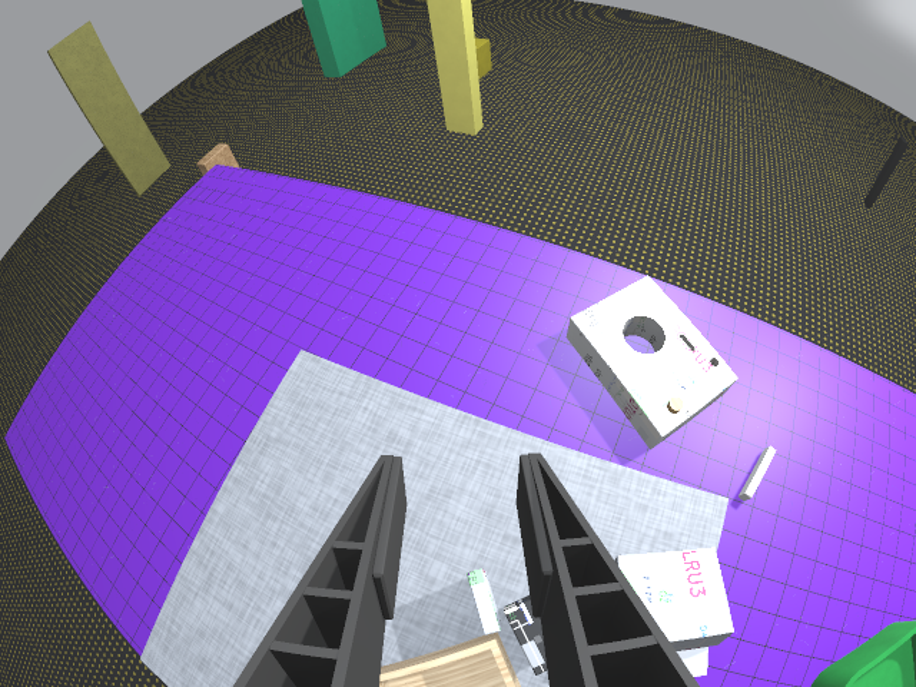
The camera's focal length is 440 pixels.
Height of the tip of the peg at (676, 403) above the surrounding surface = 7 mm
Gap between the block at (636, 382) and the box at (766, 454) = 65 mm
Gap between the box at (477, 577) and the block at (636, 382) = 167 mm
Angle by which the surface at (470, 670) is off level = 0 degrees
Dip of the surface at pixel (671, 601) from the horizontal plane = 25 degrees
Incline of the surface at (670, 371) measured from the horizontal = 0 degrees
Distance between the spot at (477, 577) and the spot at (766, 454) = 264 mm
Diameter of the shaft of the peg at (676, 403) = 12 mm
